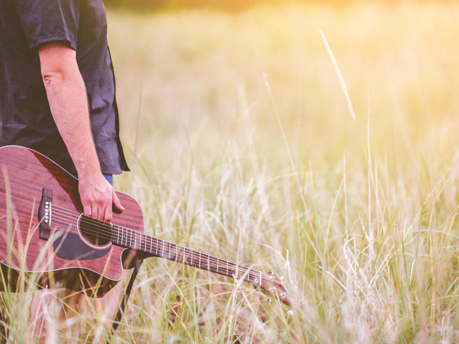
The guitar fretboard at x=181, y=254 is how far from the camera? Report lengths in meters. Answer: The depth is 1.605 meters.
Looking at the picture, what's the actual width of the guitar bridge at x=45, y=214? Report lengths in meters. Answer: roughly 0.035 meters
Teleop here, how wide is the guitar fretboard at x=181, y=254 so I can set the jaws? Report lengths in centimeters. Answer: Looks like 5.2 centimeters.
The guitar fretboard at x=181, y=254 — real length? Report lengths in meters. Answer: Roughly 0.516 meters at its longest.
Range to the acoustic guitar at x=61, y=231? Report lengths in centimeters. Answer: It's roughly 148.7 centimeters from the lens.
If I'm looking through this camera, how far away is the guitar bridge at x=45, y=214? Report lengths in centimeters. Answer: The depth is 145.6 centimeters.
